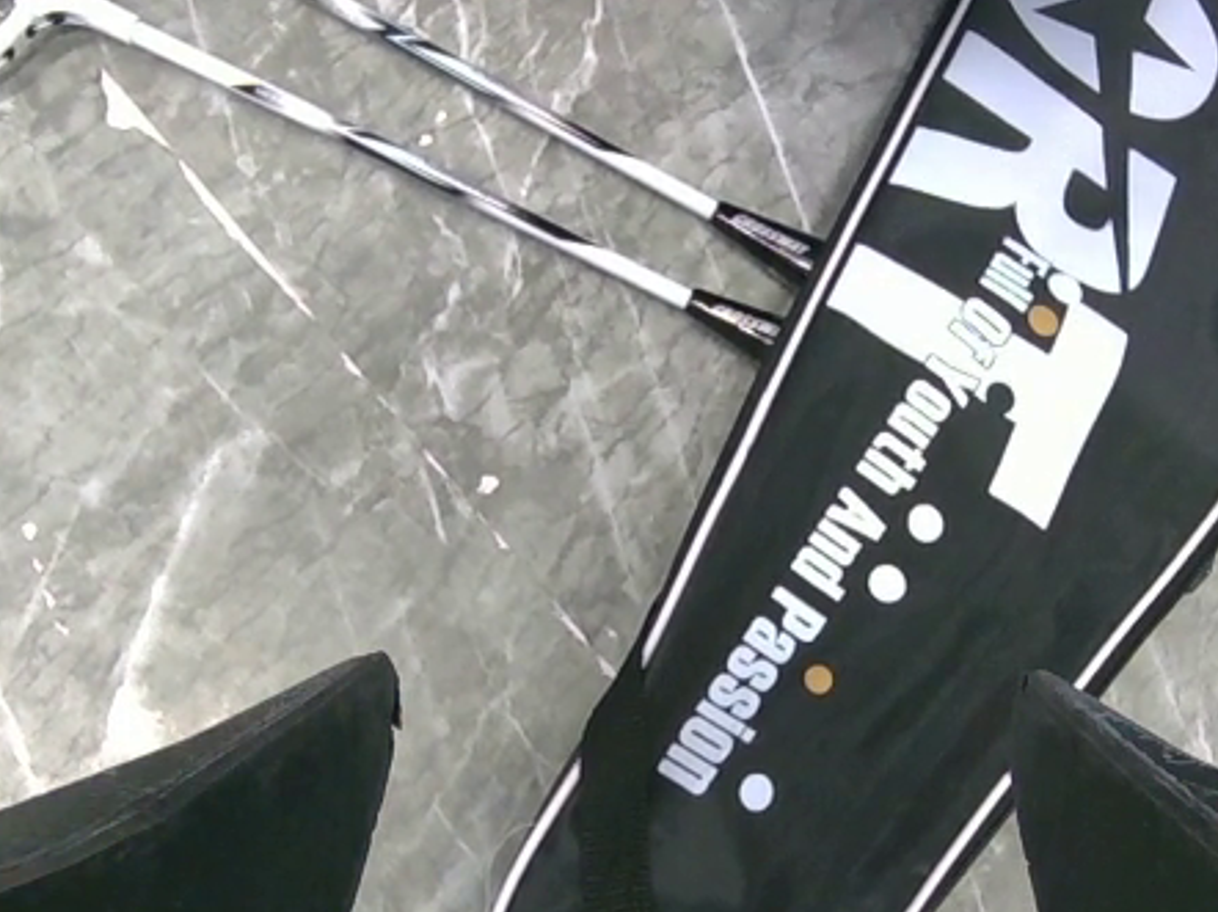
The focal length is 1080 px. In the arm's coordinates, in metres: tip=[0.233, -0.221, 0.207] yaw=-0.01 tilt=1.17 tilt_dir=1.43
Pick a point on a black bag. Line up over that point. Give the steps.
Black bag: at (1183, 139)
Spot straight below the gripper: (533, 780)
Offset right in the image ≈ 0.234 m
Offset up in the image ≈ 0.257 m
Image right, in the arm's axes = (cos(yaw), sin(yaw)) = (cos(-0.01), sin(-0.01)) = (1.000, -0.010)
Image up, in the arm's axes = (-sin(yaw), cos(yaw)) = (0.010, 1.000)
Move = offset right · image right + offset up · image up = 0.234 · (1.000, -0.010) + 0.257 · (0.010, 1.000) = (0.237, 0.255) m
New position = tip + move = (0.233, -0.221) + (0.237, 0.255) = (0.470, 0.034) m
Distance to move = √(0.237² + 0.255²) = 0.348 m
Lined up before moving (within 0.02 m)? 0.348 ≥ 0.02, so no
